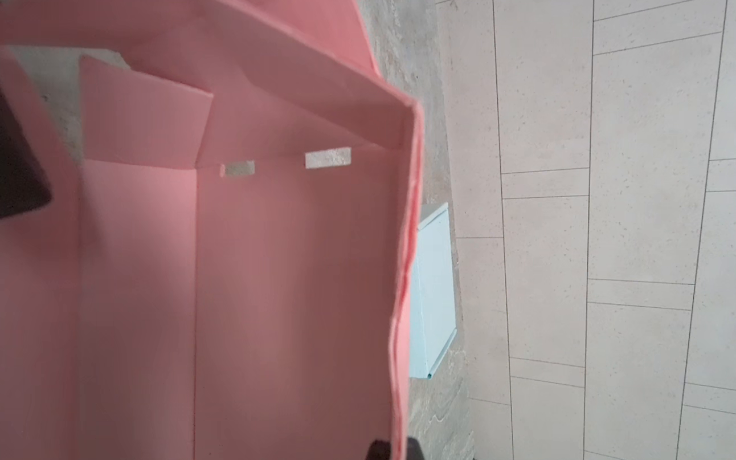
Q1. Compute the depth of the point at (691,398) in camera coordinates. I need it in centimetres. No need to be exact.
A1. 55 centimetres

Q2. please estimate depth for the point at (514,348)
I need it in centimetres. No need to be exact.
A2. 66 centimetres

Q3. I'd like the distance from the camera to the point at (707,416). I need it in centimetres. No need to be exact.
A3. 55 centimetres

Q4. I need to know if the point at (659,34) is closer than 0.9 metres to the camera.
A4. yes

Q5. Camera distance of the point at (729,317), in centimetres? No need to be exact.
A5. 50 centimetres

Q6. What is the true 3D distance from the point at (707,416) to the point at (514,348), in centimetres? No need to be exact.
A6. 29 centimetres

